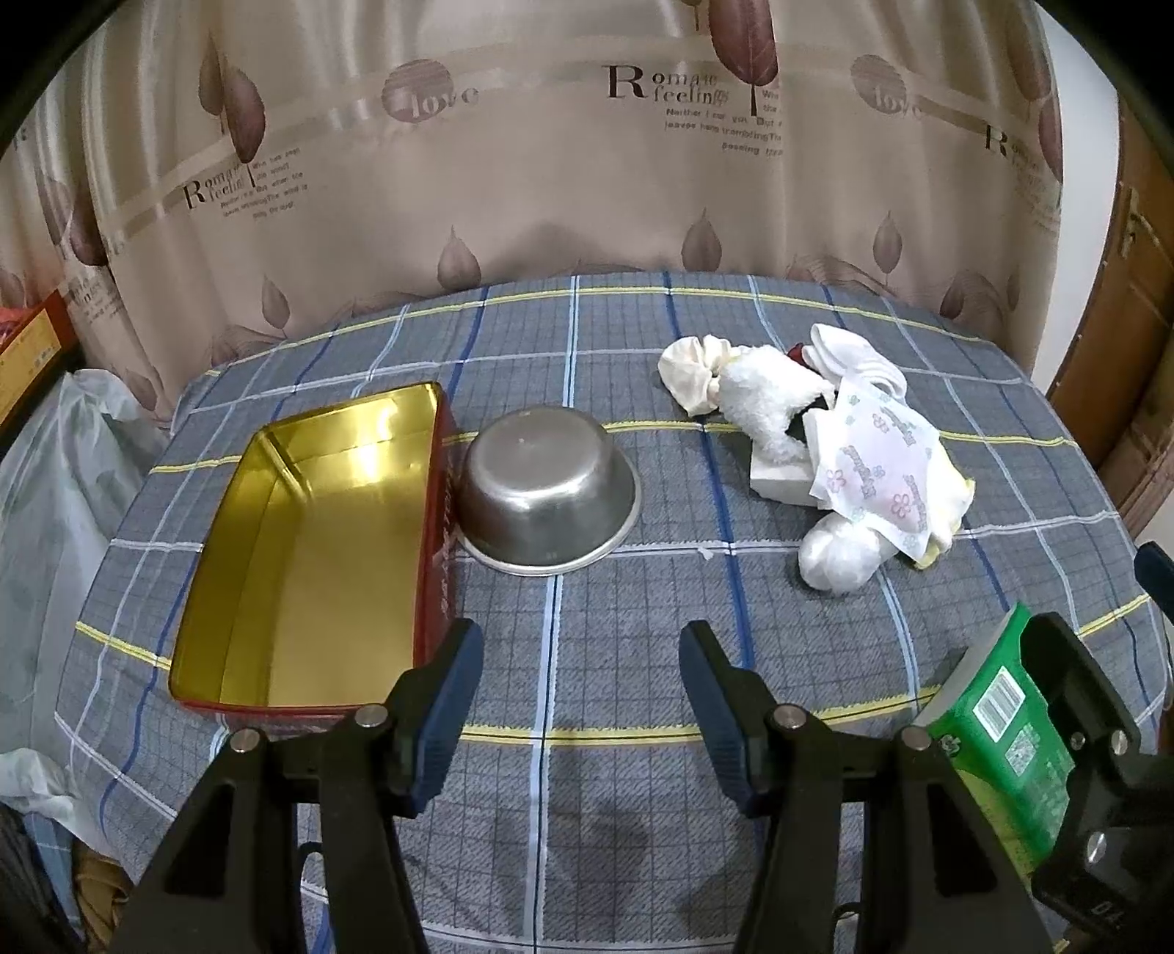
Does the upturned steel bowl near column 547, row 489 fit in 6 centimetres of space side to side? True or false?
False.

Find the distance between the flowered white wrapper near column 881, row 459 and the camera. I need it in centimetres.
About 22.0 centimetres.

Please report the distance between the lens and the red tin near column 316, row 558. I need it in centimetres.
About 27.8 centimetres.

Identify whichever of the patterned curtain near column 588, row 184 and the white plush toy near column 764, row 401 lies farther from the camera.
The patterned curtain.

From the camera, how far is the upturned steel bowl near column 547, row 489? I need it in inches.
About 9.9 inches.

